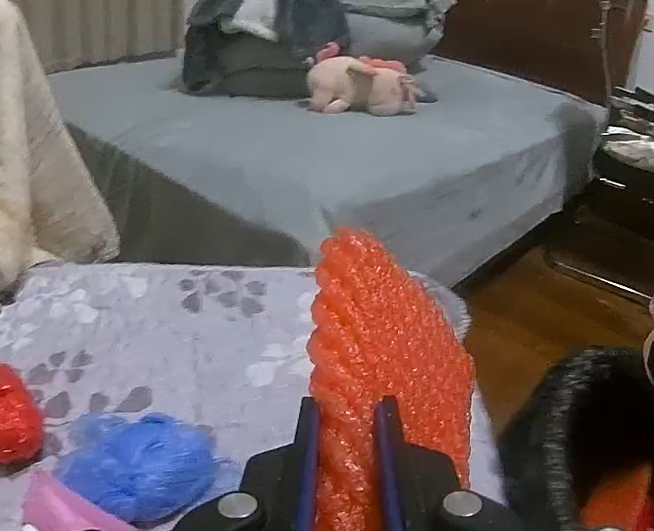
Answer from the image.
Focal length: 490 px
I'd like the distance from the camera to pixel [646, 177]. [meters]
1.23 m
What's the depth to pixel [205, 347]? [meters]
0.39 m
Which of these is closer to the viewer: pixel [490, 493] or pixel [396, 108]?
pixel [490, 493]
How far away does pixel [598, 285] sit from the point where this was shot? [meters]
1.45 m
